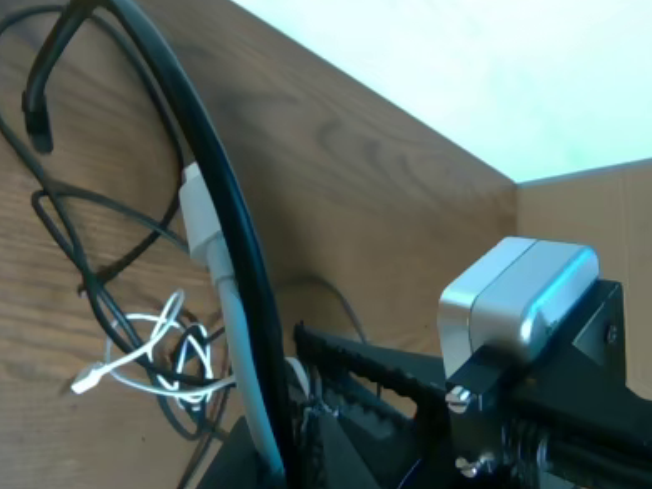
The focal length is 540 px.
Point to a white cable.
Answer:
[142, 352]

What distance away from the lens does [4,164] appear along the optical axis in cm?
33.4

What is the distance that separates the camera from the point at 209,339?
444mm

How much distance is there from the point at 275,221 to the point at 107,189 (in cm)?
17.8

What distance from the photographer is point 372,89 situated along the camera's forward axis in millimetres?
683

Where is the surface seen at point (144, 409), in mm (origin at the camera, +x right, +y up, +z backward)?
(-136, -124, -394)

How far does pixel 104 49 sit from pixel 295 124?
0.703ft

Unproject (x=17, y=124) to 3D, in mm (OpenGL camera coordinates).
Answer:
(-204, 79, -343)

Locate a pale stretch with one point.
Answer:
[220,269]

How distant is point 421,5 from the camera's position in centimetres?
52.2

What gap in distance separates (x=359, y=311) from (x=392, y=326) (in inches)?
2.74

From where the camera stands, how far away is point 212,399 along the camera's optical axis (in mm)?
445

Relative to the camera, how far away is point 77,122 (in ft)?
1.231

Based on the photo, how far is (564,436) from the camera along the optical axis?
12.3 centimetres

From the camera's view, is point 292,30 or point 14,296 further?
point 292,30

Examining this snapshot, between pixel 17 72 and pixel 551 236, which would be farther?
pixel 551 236

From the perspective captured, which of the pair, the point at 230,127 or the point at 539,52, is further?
the point at 539,52

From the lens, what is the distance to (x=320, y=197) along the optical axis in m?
0.583

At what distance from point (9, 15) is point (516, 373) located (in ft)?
1.251
